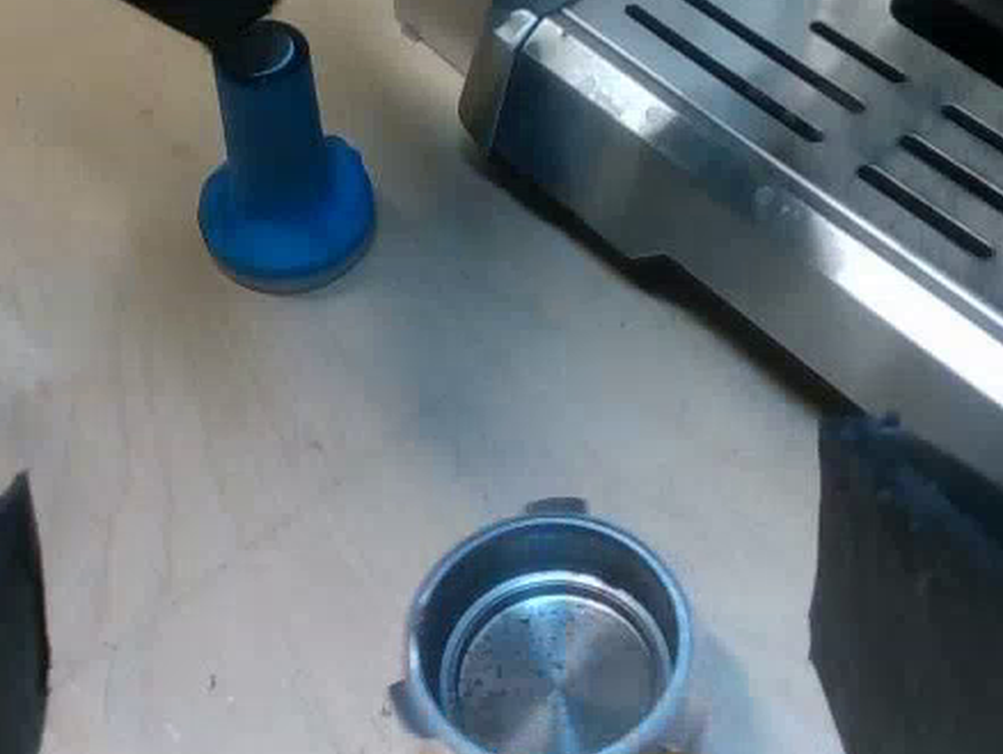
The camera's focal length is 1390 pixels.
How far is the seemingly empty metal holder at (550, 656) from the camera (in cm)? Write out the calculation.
Physical size ≈ 5.7 cm
Edges: (408, 633), (692, 633)
Size in pixels = 692 - 408 = 284 px
Depth = focal length · physical size / size in pixels = 1390 · 5.7 / 284 = 27.9 cm
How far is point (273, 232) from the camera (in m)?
0.389
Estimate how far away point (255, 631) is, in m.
0.330
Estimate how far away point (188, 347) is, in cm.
38.5
